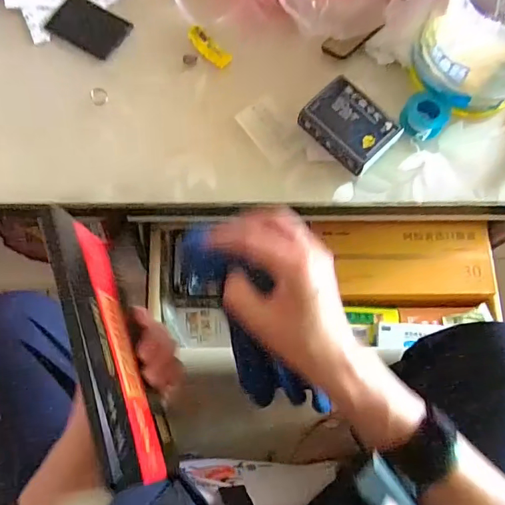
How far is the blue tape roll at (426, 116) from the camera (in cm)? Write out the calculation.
Edge pixels: (400, 116), (452, 116)
Actual size ≈ 6.2 cm
Apparent size = 452 − 400 = 52 px
Focal length ≈ 450 px
Distance = focal length × actual size / apparent size = 450 × 6.2 / 52 = 53.7 cm
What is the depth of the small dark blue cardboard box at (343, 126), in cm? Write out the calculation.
Edge pixels: (316, 94), (382, 156)
Actual size ≈ 10.5 cm
Apparent size = √((382 − 316)² + (156 − 94)²) = 91 px
Distance = focal length × actual size / apparent size = 450 × 10.5 / 91 = 51.9 cm
